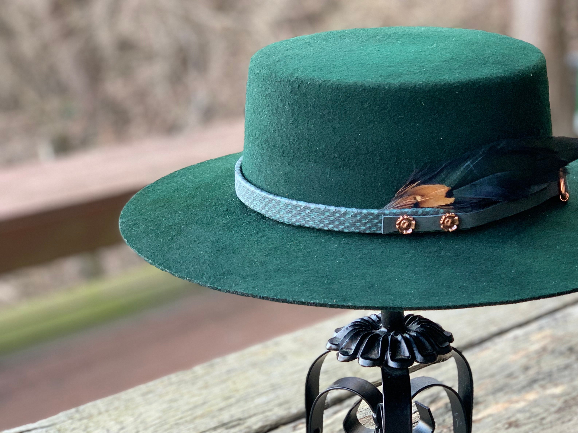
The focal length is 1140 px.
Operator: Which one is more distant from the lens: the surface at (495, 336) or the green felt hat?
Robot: surface at (495, 336)
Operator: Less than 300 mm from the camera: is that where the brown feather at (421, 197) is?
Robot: No.
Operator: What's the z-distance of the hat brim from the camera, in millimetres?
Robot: 650
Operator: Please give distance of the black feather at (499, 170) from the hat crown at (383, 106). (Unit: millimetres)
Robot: 78
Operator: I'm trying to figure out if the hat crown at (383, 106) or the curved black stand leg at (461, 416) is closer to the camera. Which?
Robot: hat crown
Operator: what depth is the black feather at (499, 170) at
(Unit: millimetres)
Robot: 668
